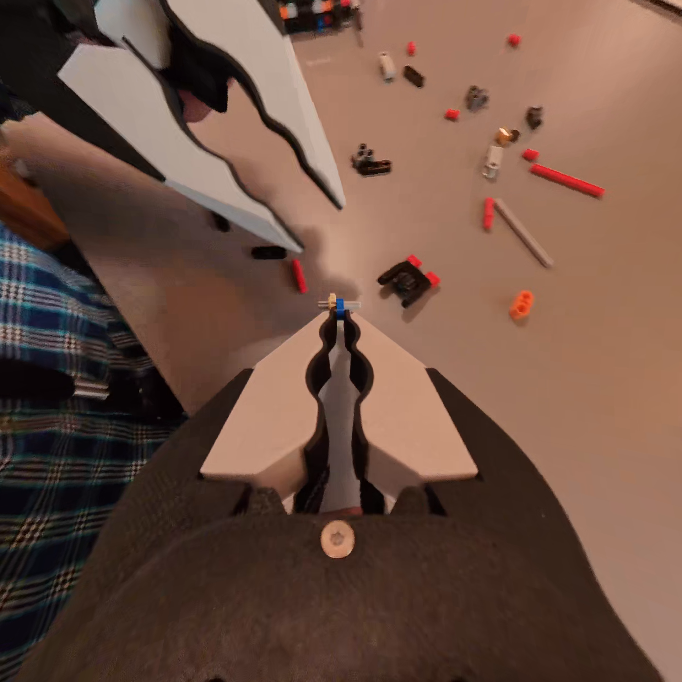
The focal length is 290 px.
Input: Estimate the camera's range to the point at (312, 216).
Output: 203 mm.
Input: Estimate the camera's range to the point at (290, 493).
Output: 72 mm.
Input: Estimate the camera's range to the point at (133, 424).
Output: 159 mm.
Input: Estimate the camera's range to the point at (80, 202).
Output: 221 mm.
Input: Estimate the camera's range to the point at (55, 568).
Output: 112 mm.
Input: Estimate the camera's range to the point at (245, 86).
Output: 119 mm.
